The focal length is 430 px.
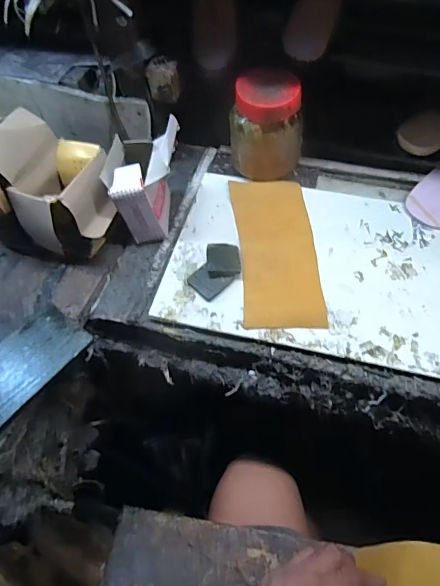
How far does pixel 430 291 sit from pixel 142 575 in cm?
40.3

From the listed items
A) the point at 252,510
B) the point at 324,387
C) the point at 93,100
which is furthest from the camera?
the point at 252,510

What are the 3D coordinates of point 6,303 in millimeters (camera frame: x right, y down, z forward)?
(-225, 9, 470)

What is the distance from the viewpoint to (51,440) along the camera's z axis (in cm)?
46.0

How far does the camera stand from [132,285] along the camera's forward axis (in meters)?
0.470

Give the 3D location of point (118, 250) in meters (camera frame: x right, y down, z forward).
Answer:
(-0.115, -0.051, 0.494)

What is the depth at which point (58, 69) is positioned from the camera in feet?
1.544

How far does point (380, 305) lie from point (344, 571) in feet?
0.798

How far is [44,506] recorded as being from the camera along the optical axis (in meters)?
0.423

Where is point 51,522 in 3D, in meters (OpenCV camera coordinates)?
(-0.281, 0.379, 0.777)

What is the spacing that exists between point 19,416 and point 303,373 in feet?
0.860

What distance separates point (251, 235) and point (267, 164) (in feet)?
0.297

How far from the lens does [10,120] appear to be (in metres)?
0.415

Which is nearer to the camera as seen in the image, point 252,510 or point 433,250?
point 433,250

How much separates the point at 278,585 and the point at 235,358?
20.1 cm

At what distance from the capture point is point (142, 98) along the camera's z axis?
47.5 centimetres

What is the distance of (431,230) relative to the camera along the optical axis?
0.461 m

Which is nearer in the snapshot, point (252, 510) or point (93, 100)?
point (93, 100)

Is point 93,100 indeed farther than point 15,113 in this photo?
Yes

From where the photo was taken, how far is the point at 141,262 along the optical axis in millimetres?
484

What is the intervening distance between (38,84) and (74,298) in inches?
9.47

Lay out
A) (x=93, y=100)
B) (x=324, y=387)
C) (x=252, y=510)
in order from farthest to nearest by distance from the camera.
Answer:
(x=252, y=510) > (x=93, y=100) > (x=324, y=387)

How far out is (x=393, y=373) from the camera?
1.302 ft
